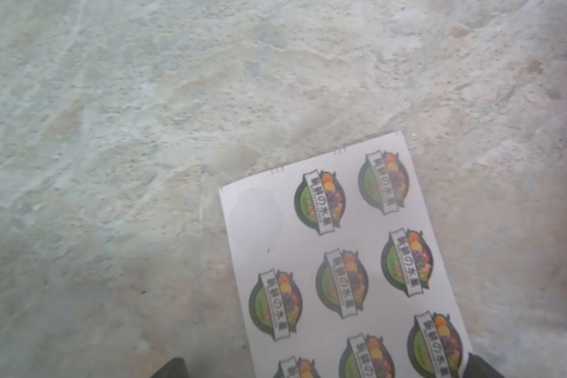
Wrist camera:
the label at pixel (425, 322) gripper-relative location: right by 3.5 cm, up by 1.0 cm, forward by 0.8 cm
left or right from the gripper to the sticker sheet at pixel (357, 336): right
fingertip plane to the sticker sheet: 0.6 cm
